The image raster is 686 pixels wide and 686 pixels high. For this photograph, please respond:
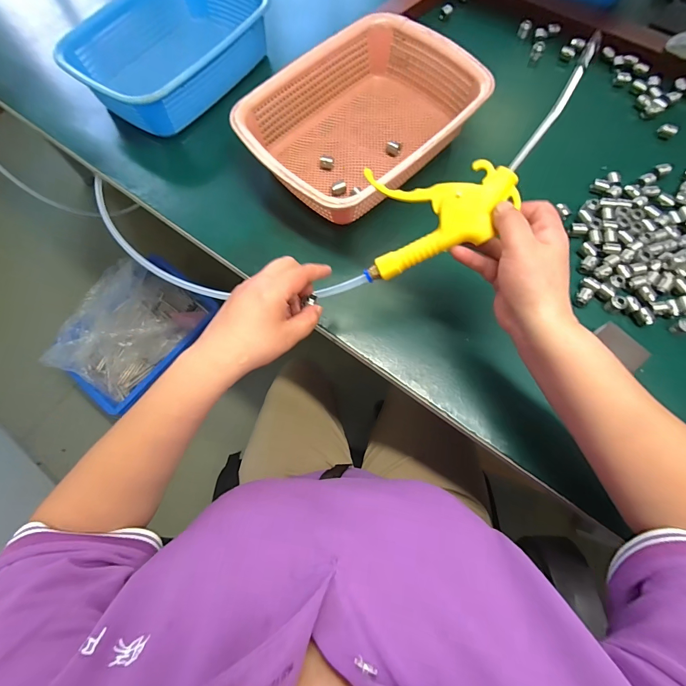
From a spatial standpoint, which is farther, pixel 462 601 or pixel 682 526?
pixel 682 526

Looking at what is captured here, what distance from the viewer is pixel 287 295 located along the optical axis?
30.4 cm

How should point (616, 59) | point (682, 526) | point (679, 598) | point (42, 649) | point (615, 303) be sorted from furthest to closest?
point (616, 59)
point (615, 303)
point (682, 526)
point (679, 598)
point (42, 649)

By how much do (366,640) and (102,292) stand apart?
1.133 metres

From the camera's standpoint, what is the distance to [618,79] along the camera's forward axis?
52.6 centimetres

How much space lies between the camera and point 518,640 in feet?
0.614

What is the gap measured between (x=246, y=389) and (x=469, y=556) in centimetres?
85.5

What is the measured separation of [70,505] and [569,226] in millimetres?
591

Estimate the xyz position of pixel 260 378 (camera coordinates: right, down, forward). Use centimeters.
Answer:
(-24.0, 10.2, 101.9)

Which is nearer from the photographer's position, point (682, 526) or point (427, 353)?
point (682, 526)

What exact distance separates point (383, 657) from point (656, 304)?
449 mm

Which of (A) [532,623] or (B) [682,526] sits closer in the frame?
(A) [532,623]

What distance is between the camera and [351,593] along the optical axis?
21.8 centimetres

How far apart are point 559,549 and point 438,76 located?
63.8 centimetres

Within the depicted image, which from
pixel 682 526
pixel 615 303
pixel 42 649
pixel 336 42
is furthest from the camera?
pixel 336 42

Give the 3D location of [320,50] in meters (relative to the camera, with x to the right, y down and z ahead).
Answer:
(-0.029, -0.388, 0.465)

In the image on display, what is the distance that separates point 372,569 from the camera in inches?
9.25

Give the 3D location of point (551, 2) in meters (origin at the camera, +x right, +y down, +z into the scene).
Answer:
(0.347, -0.567, 0.585)

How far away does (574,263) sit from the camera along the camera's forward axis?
0.433 metres

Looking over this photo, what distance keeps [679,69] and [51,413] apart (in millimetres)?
1805

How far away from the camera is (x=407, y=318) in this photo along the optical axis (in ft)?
2.013

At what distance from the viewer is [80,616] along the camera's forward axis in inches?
8.06

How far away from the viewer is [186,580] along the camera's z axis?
0.749ft
